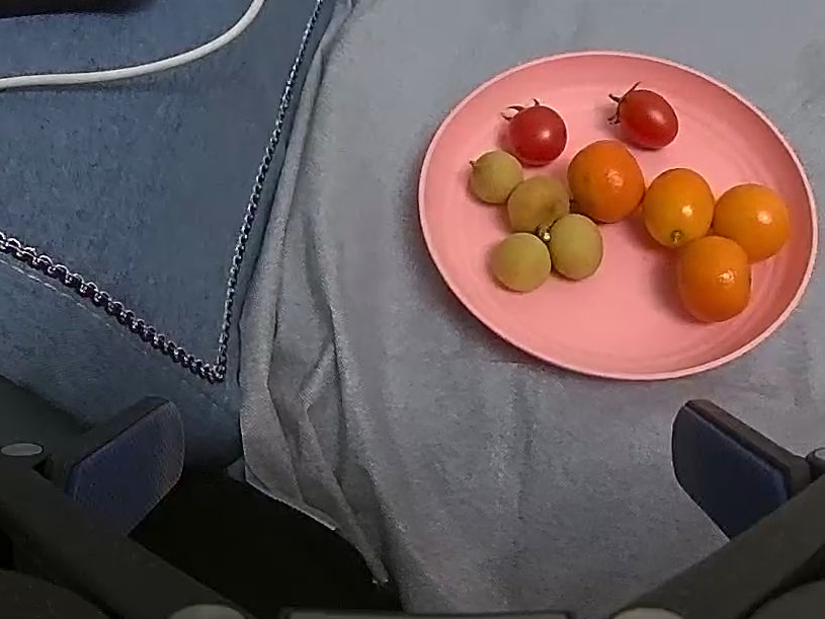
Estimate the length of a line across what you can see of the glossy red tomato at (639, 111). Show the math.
Real size ~ 3.6 cm
Opposite edges: (624, 93), (666, 145)
Size in pixels = sqrt((666 - 624)**2 + (145 - 93)**2) = 67 px
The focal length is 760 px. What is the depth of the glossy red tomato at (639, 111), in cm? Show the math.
Depth = focal length * real size / size in pixels = 760 * 3.6 / 67 = 40.8 cm
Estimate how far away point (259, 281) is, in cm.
34.4
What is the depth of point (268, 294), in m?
0.341
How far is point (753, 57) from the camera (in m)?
0.449
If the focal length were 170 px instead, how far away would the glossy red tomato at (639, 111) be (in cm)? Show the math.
Depth = focal length * real size / size in pixels = 170 * 3.6 / 67 = 9.1 cm
